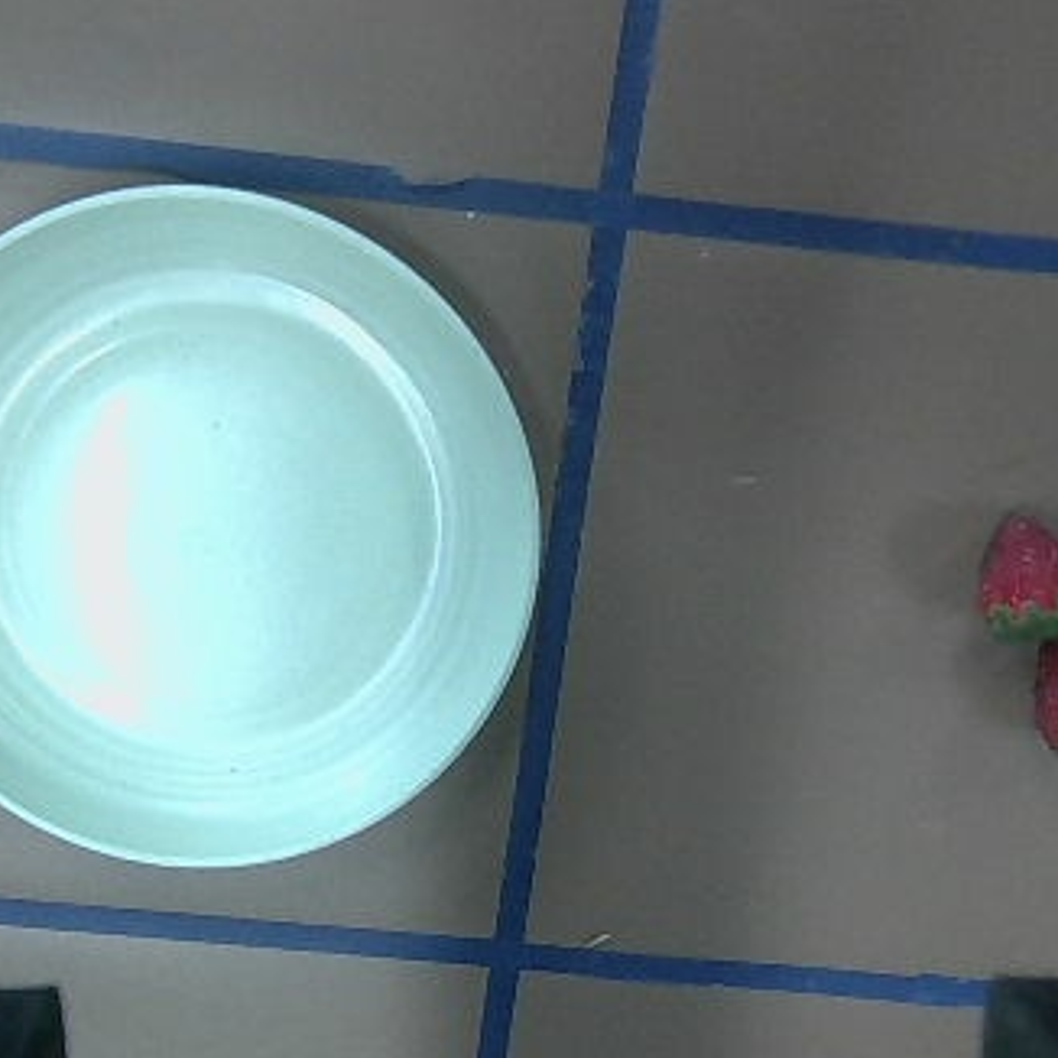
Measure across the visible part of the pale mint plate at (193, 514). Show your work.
Real span ~ 19.8 cm
Edge pixels: (191, 186), (191, 868)
Span in pixels = 868 - 186 = 682 px
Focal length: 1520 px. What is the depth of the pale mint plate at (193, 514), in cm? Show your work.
Depth = focal length * real span / span in pixels = 1520 * 19.8 / 682 = 44.1 cm
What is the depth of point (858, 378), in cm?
44.5
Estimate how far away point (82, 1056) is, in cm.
50.5
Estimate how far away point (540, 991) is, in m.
0.502
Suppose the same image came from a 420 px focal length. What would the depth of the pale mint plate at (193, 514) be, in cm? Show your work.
Depth = focal length * real span / span in pixels = 420 * 19.8 / 682 = 12.2 cm
